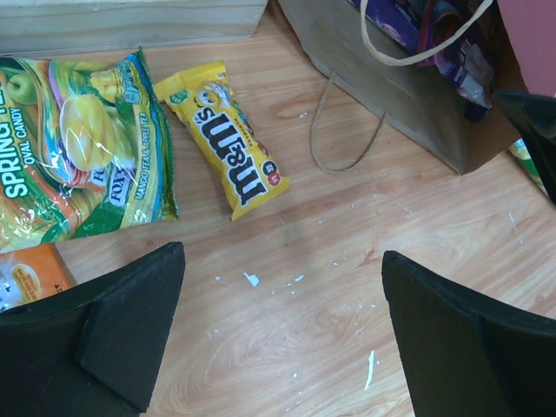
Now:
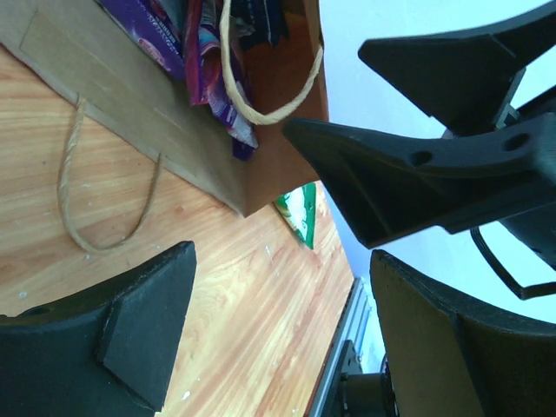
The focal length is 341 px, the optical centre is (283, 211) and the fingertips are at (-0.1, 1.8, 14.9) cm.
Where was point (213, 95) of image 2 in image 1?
[441, 57]
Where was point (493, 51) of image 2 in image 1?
out of view
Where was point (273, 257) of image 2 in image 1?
[517, 224]
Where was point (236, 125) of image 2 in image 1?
[466, 85]
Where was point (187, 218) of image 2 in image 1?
[425, 183]
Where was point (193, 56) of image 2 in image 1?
[426, 27]
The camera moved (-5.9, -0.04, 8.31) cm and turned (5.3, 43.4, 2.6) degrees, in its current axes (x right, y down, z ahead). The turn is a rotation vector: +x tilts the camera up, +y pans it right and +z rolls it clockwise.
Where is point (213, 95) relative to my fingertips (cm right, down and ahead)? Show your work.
In image 1: (441, 57)
Lens distortion: too large to triangulate
Estimated depth ≈ 29.9 cm
Right of the camera = (x - centre x) × depth / focal length = (213 - 283) × 29.9 / 341 = -6.1 cm
Down from the camera = (y - centre y) × depth / focal length = (95 - 211) × 29.9 / 341 = -10.2 cm
Offset = (right, down, depth) - fingertips = (-6.1, -10.2, 29.9) - (-0.1, 1.8, 14.9) = (-6.0, -12.0, 15.0) cm
Between the fingers? no
